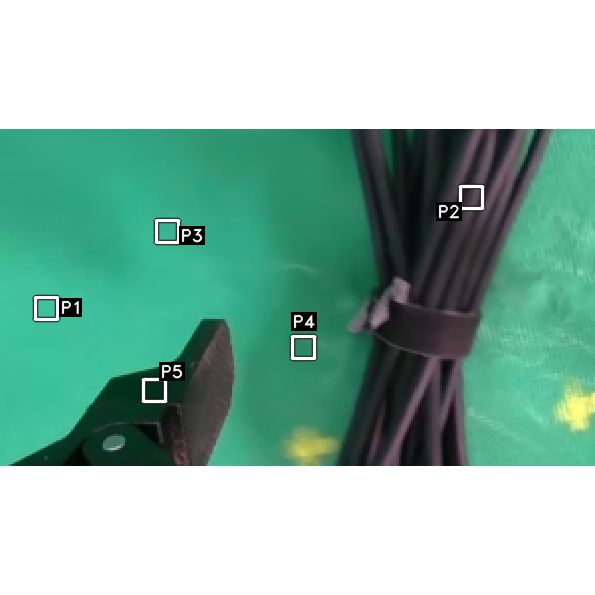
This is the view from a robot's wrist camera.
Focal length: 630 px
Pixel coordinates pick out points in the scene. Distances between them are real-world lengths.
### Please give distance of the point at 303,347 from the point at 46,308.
approx 7.9 cm

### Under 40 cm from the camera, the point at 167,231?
Yes.

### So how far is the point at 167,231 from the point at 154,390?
They're about 7.5 cm apart.

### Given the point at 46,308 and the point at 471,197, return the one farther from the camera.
Probably the point at 46,308.

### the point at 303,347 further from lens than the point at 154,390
Yes.

